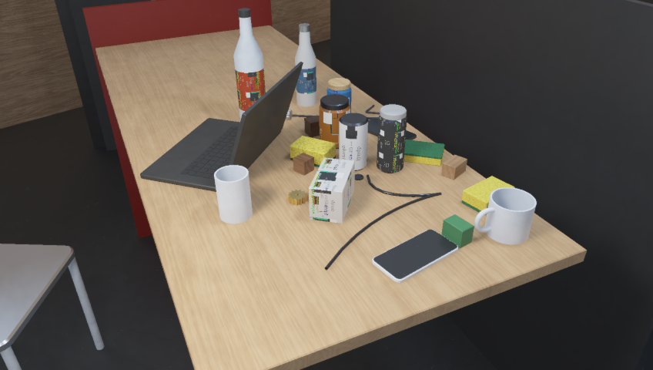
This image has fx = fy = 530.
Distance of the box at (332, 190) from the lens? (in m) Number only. 1.03
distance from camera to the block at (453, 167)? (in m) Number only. 1.19
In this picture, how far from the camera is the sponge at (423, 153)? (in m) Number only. 1.26
